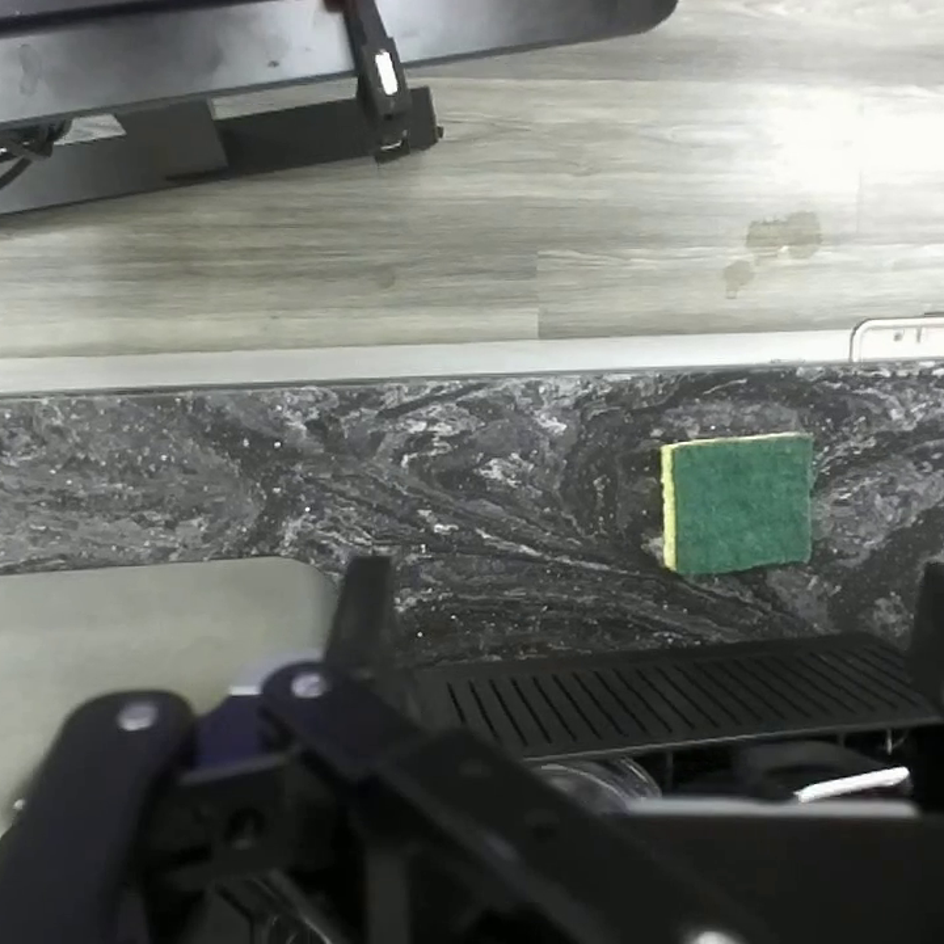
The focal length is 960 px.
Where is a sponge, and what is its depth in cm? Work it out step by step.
Location: (737, 480)
Endpoints: (663, 506), (809, 501)
Span in pixels = √((809 − 663)² + (506 − 501)²) = 146 px
True span ≈ 8.4 cm
Depth = focal length × true span / span in pixels = 960 × 8.4 / 146 = 55.2 cm
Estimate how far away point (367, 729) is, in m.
0.105
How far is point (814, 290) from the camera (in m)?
1.507
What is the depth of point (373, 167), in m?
1.324
